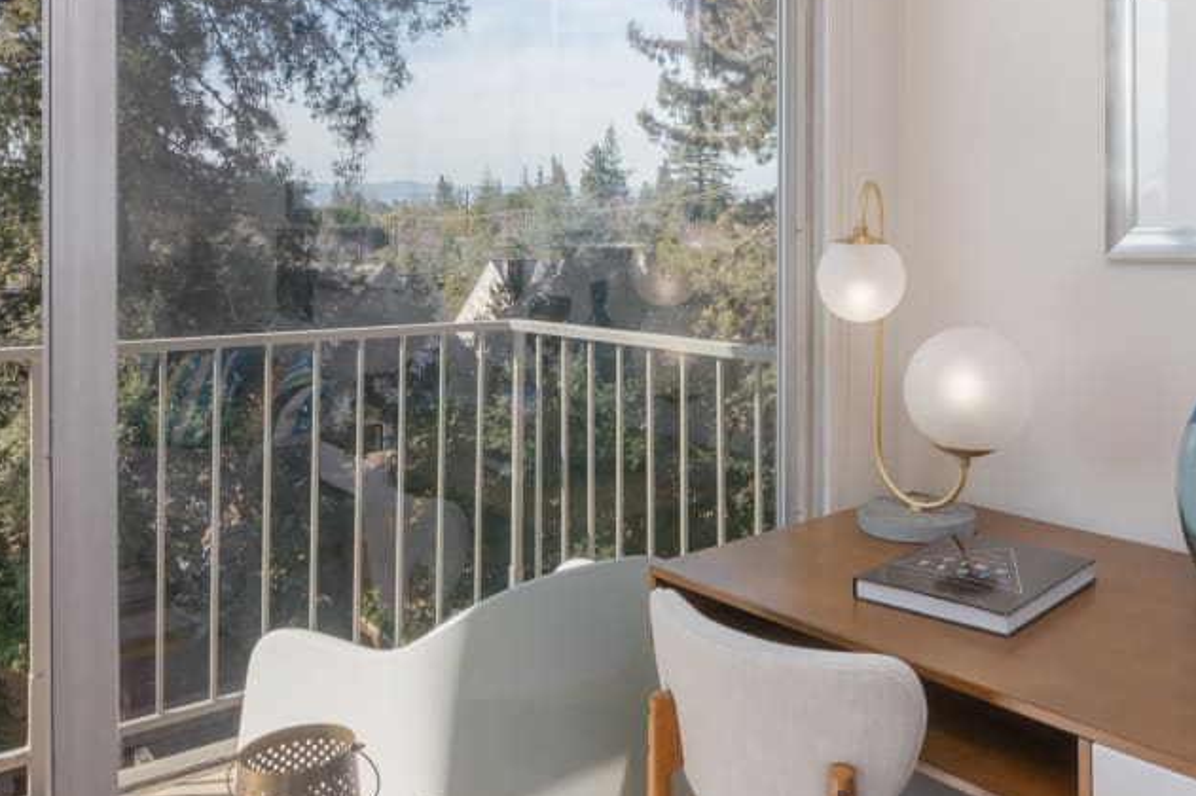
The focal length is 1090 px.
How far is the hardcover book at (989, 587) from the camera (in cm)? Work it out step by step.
Edges: (864, 571), (1072, 596)
Physical size ≈ 28.8 cm
Size in the image = √((1072 − 864)² + (596 − 571)²) = 209 px
Depth = focal length × physical size / size in the image = 1090 × 28.8 / 209 = 150.2 cm
